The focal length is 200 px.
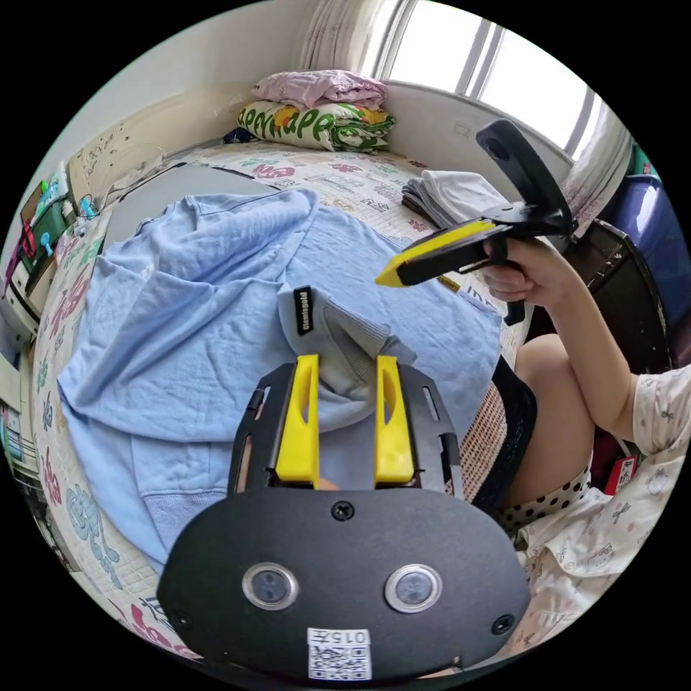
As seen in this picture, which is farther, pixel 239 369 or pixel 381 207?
pixel 381 207

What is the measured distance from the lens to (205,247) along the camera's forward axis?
0.296 metres

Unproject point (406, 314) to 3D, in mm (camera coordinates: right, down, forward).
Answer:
(127, -79, 418)

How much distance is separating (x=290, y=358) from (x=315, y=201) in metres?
0.516

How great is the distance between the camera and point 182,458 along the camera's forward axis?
22.5cm

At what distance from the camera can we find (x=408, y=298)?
44.2 centimetres

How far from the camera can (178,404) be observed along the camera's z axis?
0.845 ft

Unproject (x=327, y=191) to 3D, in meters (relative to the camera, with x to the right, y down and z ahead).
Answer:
(-0.086, -0.689, 0.708)

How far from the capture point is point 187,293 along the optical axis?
0.292m

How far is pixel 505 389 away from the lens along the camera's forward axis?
41.4 cm

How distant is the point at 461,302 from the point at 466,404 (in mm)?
273

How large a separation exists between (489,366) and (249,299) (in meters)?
0.534

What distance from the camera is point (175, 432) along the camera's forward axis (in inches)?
9.33

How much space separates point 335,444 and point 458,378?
0.271 metres

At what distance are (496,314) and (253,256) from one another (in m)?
0.656

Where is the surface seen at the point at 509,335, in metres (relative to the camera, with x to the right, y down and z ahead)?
(0.518, -0.051, 0.521)

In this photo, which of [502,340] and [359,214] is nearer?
[502,340]

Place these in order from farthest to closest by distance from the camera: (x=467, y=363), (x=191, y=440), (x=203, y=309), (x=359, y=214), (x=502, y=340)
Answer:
1. (x=359, y=214)
2. (x=502, y=340)
3. (x=467, y=363)
4. (x=203, y=309)
5. (x=191, y=440)

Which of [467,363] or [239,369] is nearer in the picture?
[239,369]

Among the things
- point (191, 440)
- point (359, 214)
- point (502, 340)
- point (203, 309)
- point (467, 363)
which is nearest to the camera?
point (191, 440)

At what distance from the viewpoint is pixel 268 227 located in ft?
1.303

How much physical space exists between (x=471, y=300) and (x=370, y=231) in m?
0.355

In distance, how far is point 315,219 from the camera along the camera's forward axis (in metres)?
0.520
